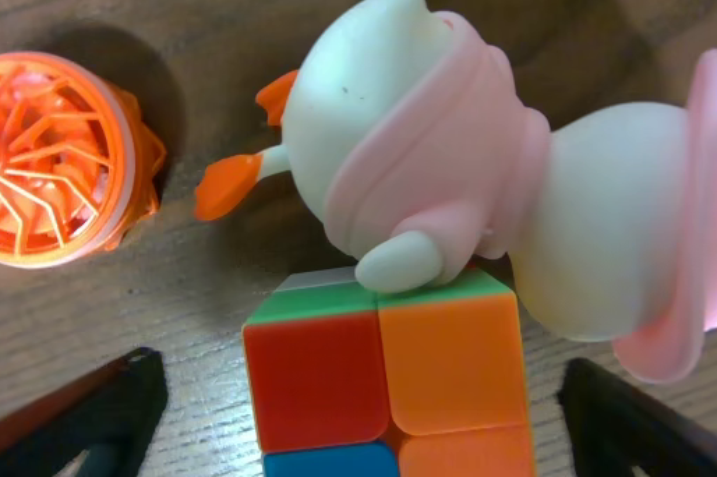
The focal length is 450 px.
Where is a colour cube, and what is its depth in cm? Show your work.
Position in the image: (387, 373)
Endpoints: (248, 372), (523, 372)
Size in pixels = 523 − 248 = 275 px
True size ≈ 4.9 cm
Depth = focal length × true size ÷ size in pixels = 450 × 4.9 ÷ 275 = 8.0 cm
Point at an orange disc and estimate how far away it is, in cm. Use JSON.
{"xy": [43, 155], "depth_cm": 10.4}
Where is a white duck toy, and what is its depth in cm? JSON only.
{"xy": [640, 205], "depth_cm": 8.0}
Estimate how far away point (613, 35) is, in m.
0.12
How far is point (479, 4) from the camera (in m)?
0.12
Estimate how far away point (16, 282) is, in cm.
13.3
